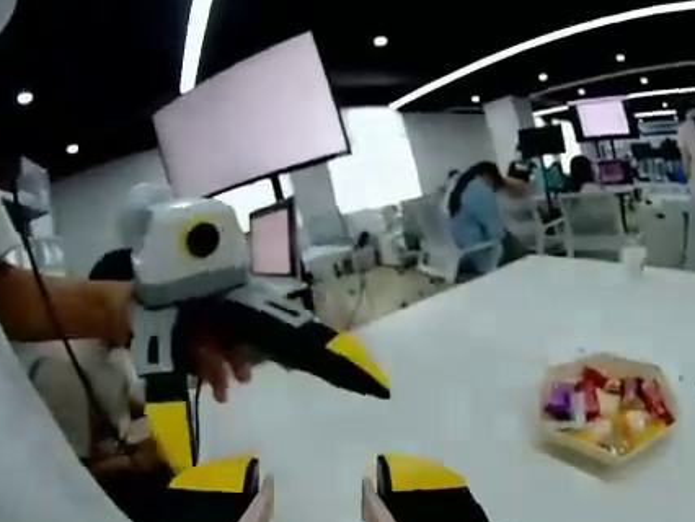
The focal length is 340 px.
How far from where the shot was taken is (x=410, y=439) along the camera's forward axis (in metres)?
0.387

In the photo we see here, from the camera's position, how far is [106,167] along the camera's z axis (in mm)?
3485

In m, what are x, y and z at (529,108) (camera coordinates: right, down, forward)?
(3.349, -2.849, 5.271)

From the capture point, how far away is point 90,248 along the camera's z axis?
340.3cm

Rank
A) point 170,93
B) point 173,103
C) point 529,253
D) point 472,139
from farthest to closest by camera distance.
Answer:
point 472,139
point 170,93
point 529,253
point 173,103

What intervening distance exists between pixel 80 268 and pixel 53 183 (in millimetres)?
1231

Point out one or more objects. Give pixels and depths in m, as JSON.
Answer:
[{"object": "container", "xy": [604, 406], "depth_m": 0.311}]

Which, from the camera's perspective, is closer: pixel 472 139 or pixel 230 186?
pixel 230 186

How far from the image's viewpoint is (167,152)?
37.94 inches

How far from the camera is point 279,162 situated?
865 millimetres

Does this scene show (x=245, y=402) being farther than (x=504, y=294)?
No

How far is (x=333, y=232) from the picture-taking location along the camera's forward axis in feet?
16.807

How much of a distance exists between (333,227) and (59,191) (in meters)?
3.940

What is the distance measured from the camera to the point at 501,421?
37.3 centimetres

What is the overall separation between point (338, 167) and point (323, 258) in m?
3.234

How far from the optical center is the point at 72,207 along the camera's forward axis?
129.85 inches

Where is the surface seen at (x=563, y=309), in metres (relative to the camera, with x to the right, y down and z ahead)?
(0.473, 0.091, 0.642)

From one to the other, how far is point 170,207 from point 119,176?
445.6 centimetres
